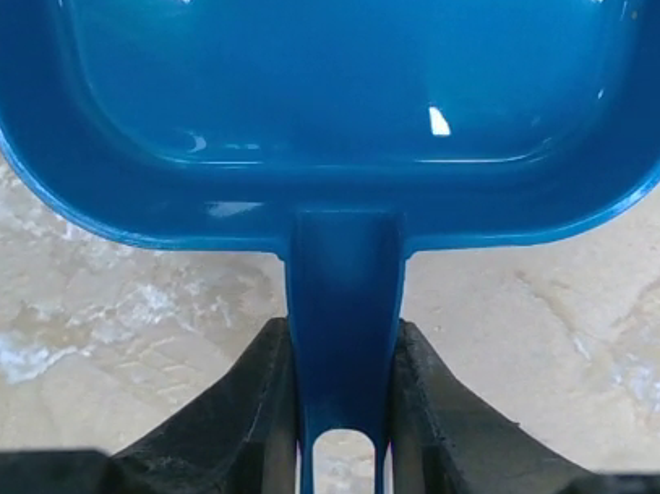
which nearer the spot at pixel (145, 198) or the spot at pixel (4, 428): spot at pixel (145, 198)
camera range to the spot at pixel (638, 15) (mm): 124
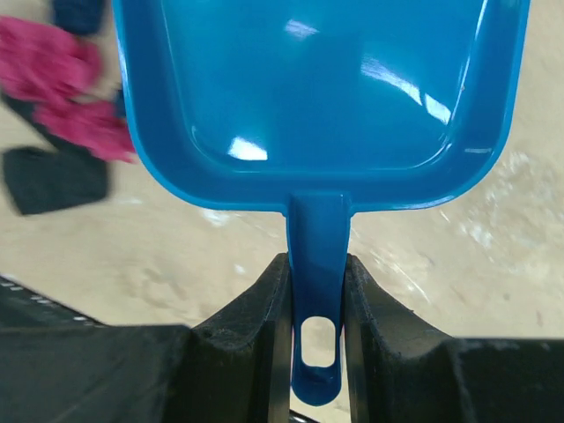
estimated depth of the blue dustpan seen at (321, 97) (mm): 130
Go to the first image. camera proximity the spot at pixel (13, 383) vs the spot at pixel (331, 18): spot at pixel (331, 18)
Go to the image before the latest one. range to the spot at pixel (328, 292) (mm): 123
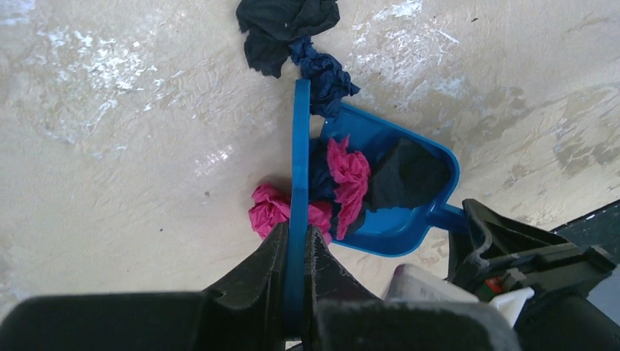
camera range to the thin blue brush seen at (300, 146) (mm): 149
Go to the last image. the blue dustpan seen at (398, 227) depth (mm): 294
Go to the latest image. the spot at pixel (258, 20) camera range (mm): 187
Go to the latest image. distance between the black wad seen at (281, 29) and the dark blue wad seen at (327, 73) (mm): 40
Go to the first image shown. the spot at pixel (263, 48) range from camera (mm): 131
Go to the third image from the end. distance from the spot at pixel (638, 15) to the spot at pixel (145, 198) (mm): 94
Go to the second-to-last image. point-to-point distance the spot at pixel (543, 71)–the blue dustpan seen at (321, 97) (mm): 205
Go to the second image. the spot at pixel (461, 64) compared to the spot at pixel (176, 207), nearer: spot at pixel (461, 64)
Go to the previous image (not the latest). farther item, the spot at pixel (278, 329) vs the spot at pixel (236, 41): spot at pixel (236, 41)
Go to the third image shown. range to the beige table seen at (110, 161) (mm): 229
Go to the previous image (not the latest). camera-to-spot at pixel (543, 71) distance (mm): 241
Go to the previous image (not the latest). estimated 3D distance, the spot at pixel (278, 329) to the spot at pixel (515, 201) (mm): 250
